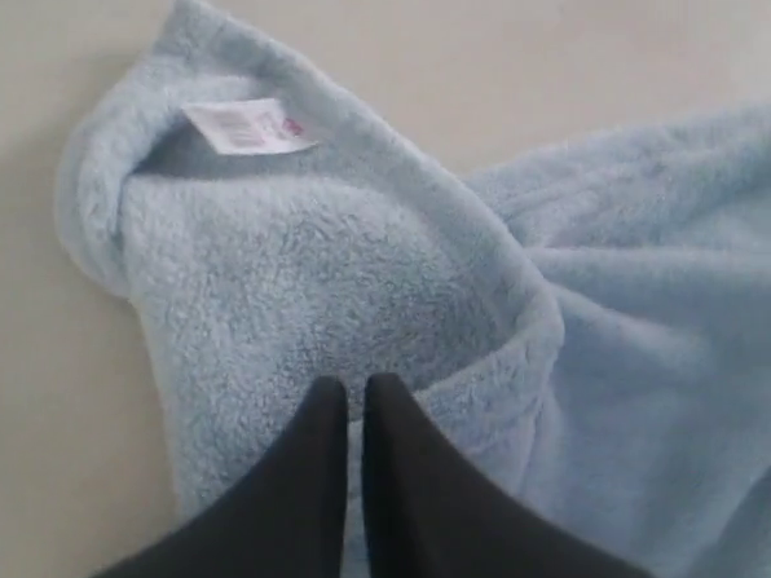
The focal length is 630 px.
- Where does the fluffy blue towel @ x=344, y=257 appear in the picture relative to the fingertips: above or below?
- The fluffy blue towel @ x=344, y=257 appears above the fingertips in the picture.
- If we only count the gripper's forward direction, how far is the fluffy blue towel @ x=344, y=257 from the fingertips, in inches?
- It's 3.7 in.
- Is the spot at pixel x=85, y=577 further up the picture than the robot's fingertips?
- No.
